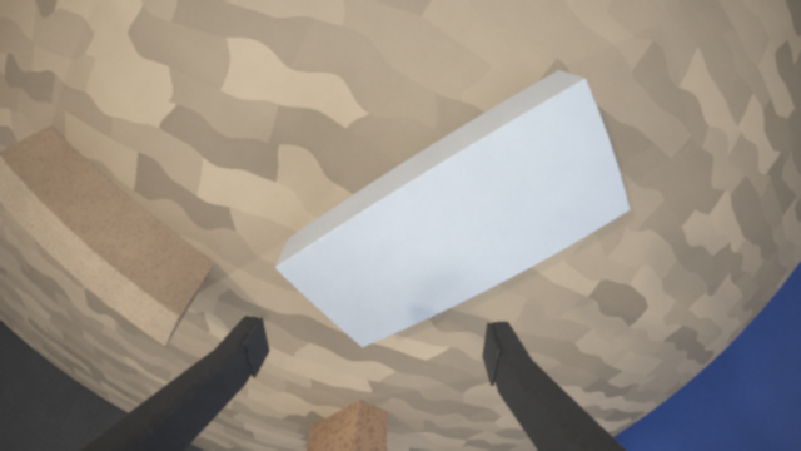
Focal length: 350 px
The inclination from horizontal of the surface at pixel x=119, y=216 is 90 degrees.
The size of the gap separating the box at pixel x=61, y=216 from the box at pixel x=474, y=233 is 0.061 m.
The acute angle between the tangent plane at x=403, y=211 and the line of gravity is 90 degrees.
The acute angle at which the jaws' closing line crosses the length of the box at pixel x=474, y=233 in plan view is 34 degrees.
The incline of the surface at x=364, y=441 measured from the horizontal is 90 degrees.
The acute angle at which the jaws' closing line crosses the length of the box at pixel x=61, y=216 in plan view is 42 degrees.
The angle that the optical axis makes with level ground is 59 degrees.
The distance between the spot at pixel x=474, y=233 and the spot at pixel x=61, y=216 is 0.230 m.
